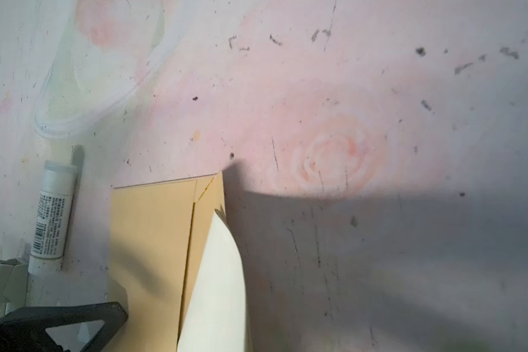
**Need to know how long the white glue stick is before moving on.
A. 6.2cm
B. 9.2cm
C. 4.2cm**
B.

